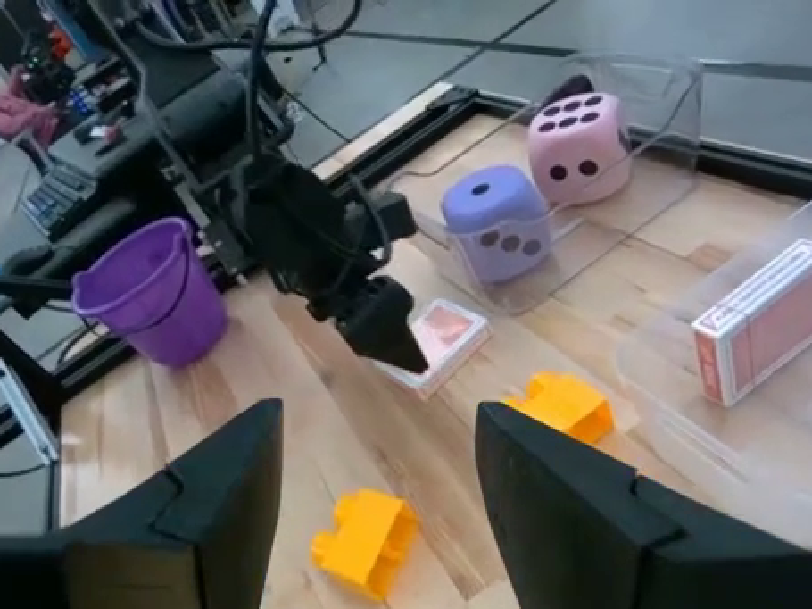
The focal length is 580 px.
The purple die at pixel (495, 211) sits 44cm from the gripper's fingertips.
